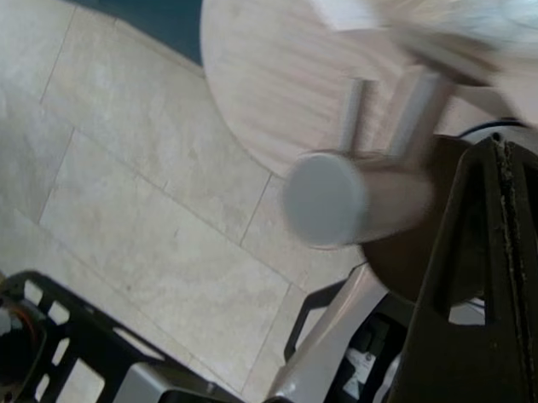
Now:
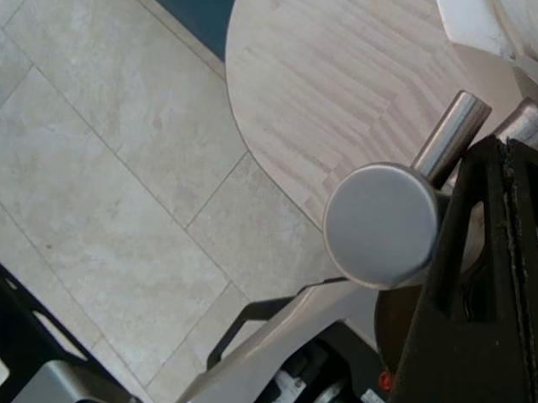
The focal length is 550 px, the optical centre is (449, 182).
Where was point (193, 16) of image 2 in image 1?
[190, 45]
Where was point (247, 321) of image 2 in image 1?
[310, 311]
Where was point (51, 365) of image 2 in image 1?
[135, 368]
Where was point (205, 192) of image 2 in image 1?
[249, 207]
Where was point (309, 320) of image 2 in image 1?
[364, 299]
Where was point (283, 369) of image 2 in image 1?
[351, 347]
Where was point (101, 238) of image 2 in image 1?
[170, 270]
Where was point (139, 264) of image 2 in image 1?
[208, 285]
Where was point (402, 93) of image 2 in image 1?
[360, 64]
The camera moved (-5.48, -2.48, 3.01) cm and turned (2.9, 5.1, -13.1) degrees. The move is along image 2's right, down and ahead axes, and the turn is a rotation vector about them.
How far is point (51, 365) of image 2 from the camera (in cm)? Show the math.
In image 1: (135, 368)
Lens distortion: too large to triangulate
Estimated depth ≈ 47.8 cm
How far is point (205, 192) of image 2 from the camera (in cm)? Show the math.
In image 1: (249, 207)
Lens distortion: small
Corrected for the turn = (249, 207) rotated by (-2.9, -5.1, 13.1) degrees = (188, 183)
Disparity in x = 188 - 205 = -17 px
Pixels from centre = 188 - 449 = -261 px
Depth = (focal length * move right - pixels from centre * move ahead) / disparity = (550 * (-5.48) - (-261) * 3.01) / (-17) = (-3014 - (-785.61)) / (-17) = -2228.39 / (-17) = 131.1 cm
